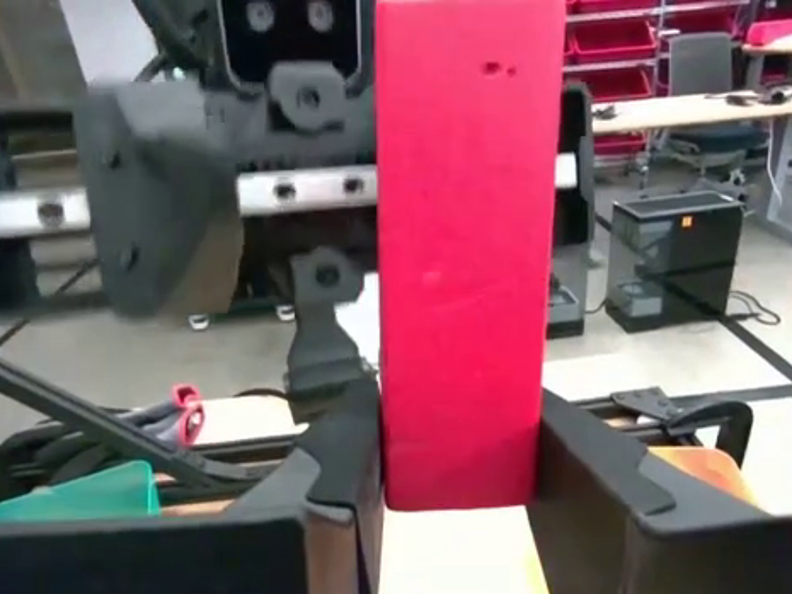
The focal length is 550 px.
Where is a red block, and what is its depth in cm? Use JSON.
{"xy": [469, 53], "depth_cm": 7.3}
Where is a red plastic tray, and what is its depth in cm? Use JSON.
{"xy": [610, 41], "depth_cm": 392.5}
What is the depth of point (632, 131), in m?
2.713
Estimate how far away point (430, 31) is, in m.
0.072
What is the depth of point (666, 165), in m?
4.091
